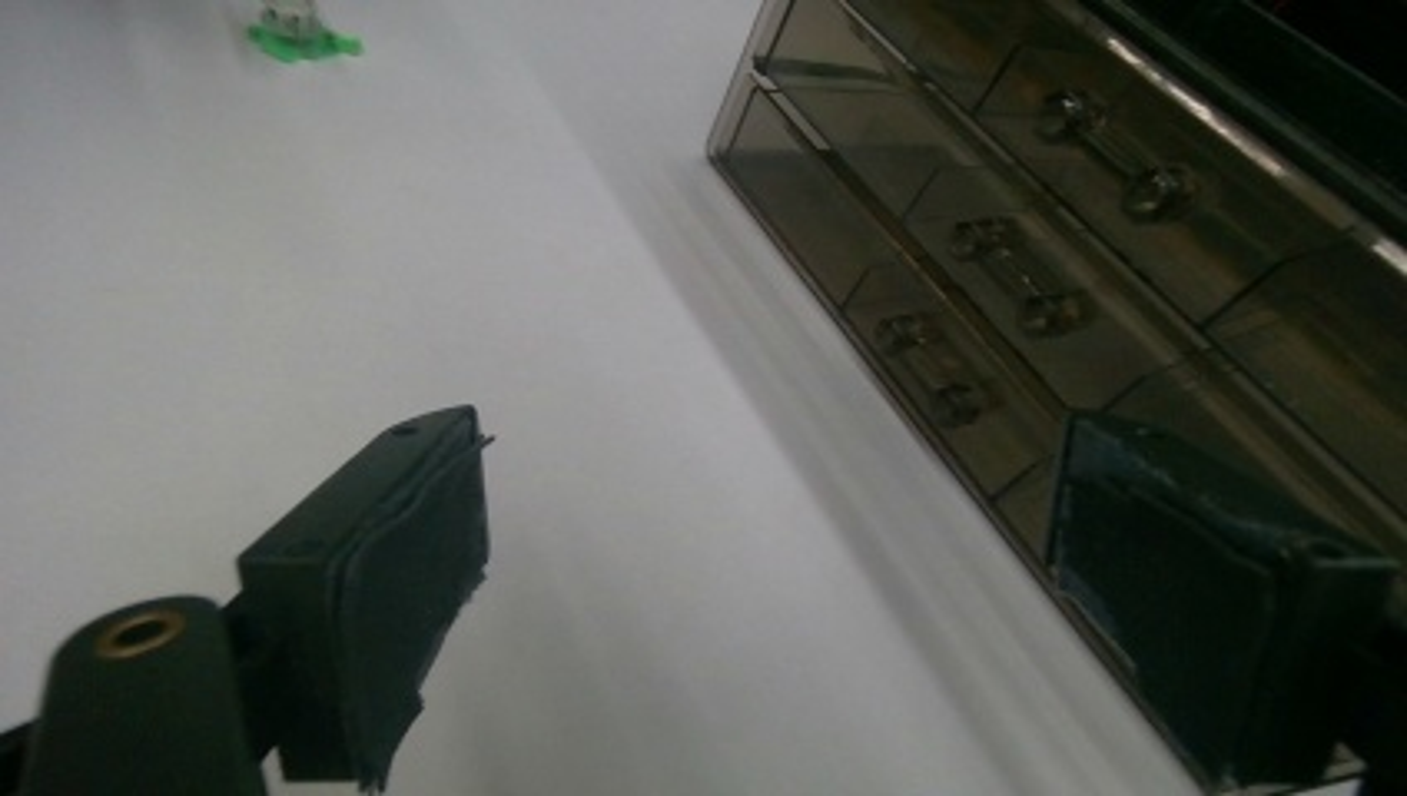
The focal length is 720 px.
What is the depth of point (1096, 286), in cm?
15.5
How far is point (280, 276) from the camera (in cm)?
16.3
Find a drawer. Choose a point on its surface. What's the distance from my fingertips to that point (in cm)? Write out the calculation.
Where the fingertips would meet: at (759, 453), depth ~ 11.2 cm
Drawer: at (1189, 203), depth ~ 13.7 cm
Forward = object depth - fingertip depth = 13.7 - 11.2 = 2.5 cm
Right of the fingertips ~ 8.4 cm
Down from the fingertips ~ -4.6 cm
Total distance = sqrt(forward**2 + right**2 + down**2) = sqrt(2.5**2 + 8.4**2 + (-4.6)**2) = 9.9 cm
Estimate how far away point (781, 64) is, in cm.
21.7
